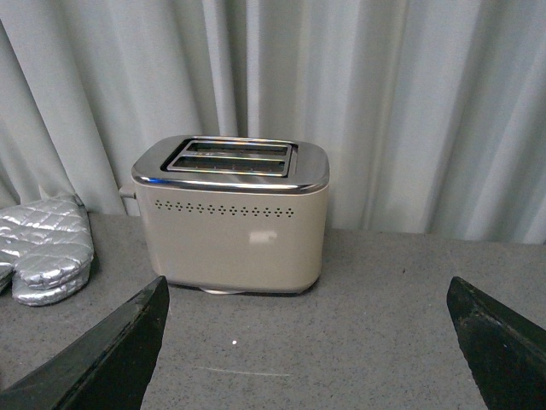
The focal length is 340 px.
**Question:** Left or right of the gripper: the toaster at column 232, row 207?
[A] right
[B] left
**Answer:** B

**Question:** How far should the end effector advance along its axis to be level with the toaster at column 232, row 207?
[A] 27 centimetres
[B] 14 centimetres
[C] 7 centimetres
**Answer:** A

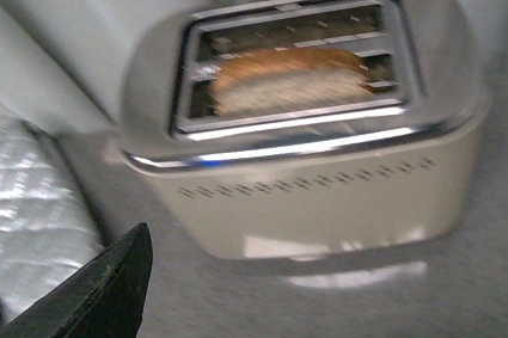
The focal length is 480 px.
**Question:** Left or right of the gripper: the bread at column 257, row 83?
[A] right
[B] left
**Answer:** B

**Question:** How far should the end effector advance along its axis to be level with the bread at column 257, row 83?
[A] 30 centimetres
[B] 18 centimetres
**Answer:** B

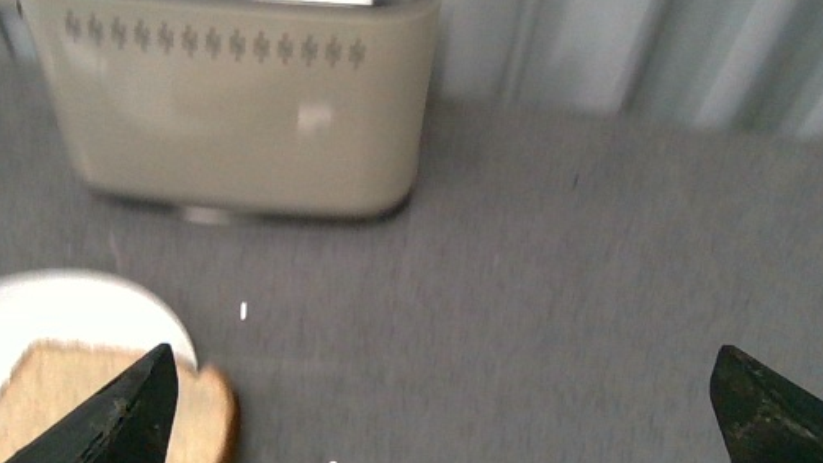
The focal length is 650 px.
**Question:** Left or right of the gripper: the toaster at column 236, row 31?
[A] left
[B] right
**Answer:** A

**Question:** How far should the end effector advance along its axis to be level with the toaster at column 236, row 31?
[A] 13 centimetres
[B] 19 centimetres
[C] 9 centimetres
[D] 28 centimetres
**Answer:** D

